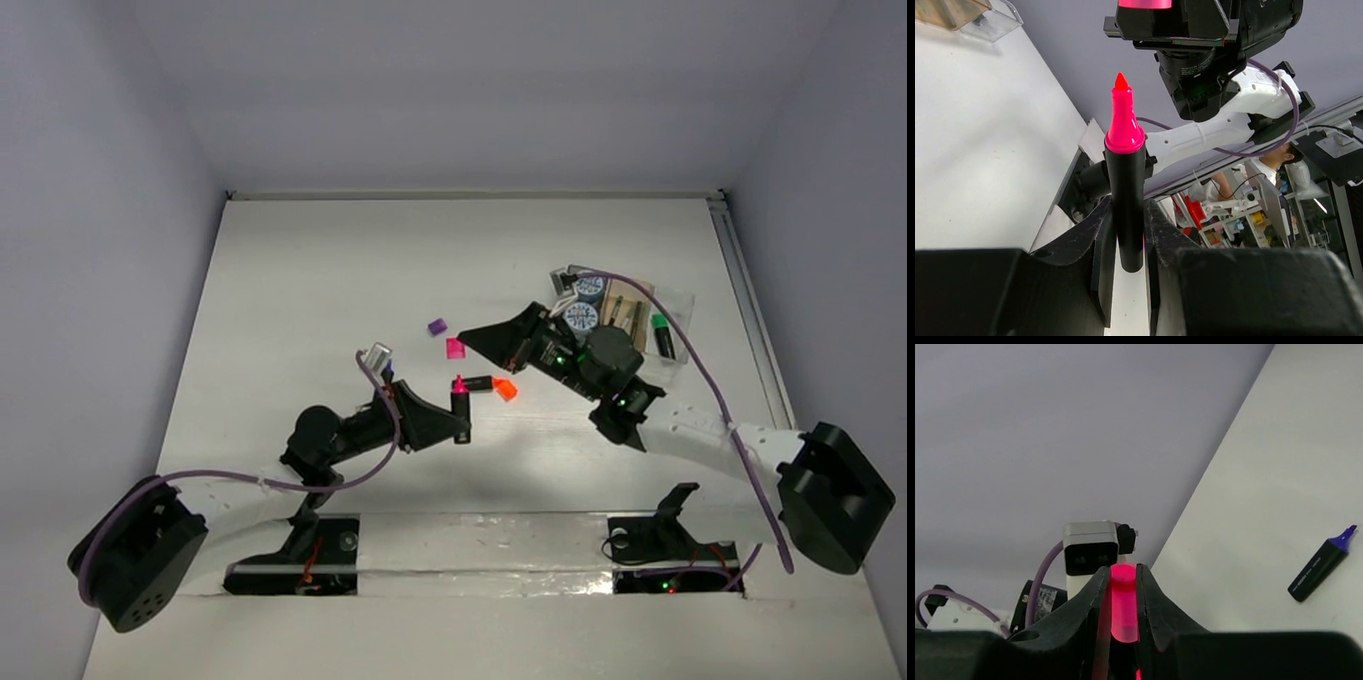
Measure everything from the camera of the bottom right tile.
depth at the pink cap near (1125, 607) (mm) = 151
the uncapped purple-tipped marker near (1321, 565) longest dimension (mm) = 99
